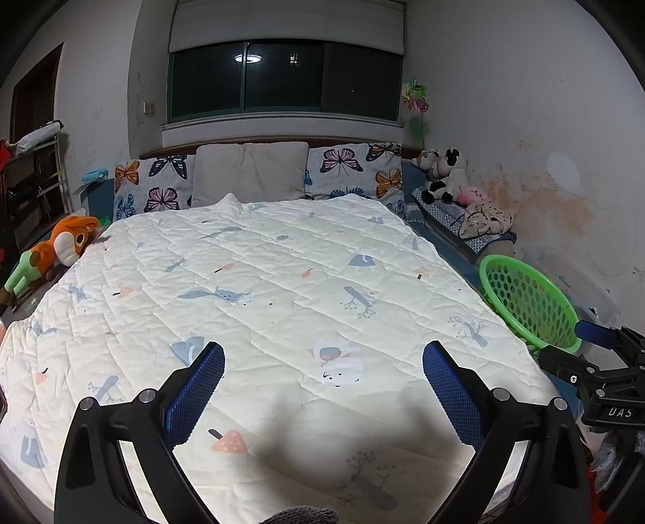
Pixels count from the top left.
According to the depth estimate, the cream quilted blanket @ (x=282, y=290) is 32 cm from the camera.
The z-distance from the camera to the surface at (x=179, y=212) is 57 cm.
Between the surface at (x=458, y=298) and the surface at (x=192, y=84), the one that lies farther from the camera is the surface at (x=192, y=84).
